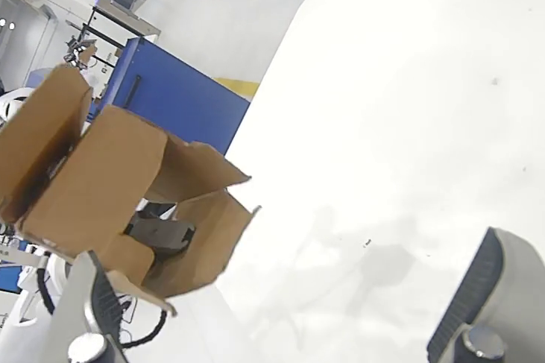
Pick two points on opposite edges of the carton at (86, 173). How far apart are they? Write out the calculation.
Actual size ≈ 13.0 cm
Endpoints: (4, 126), (231, 256)
Size in pixels = √((231 − 4)² + (256 − 126)²) = 262 px
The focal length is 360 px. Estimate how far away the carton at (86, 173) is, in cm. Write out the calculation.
Distance from the camera = focal length × actual size ÷ size in pixels = 360 × 13.0 ÷ 262 = 17.9 cm
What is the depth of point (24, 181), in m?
0.163
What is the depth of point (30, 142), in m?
0.159
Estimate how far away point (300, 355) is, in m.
0.431
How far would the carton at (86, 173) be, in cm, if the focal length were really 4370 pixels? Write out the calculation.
Distance from the camera = focal length × actual size ÷ size in pixels = 4370 × 13.0 ÷ 262 = 216.8 cm
